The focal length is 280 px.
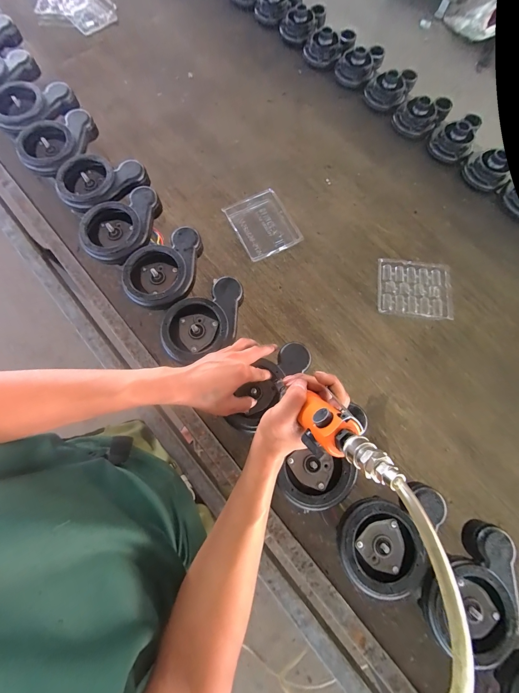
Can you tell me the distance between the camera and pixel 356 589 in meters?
0.53

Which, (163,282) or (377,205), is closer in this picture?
(163,282)

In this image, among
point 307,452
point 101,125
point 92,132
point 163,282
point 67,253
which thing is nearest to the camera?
point 307,452

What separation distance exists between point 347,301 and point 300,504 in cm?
47.1

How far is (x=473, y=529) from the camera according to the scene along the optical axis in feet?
1.34

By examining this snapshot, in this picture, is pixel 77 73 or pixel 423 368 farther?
pixel 77 73

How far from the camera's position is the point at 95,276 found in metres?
0.69

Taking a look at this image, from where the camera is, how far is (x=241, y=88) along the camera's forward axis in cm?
89.4

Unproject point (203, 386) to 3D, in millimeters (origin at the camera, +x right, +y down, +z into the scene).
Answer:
(-72, 52, 355)

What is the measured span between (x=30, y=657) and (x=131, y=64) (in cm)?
132.7

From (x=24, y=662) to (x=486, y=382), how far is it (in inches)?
32.69

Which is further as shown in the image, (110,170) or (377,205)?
(377,205)

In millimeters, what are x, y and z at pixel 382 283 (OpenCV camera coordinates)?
(308, -157, 688)

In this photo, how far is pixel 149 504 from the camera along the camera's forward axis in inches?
14.84

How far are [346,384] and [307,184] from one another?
22.30 inches

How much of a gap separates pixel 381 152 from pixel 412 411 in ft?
2.48

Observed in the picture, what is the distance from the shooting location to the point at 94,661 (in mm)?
205

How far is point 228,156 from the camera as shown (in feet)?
2.65

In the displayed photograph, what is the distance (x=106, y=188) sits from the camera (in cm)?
53.7

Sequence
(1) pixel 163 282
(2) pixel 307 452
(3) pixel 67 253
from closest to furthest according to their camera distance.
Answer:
1. (2) pixel 307 452
2. (1) pixel 163 282
3. (3) pixel 67 253

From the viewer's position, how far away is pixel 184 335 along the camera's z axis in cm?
48.2

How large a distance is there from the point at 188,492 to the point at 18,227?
32.55 inches

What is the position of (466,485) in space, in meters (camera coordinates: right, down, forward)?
(0.439, 0.294, 0.584)
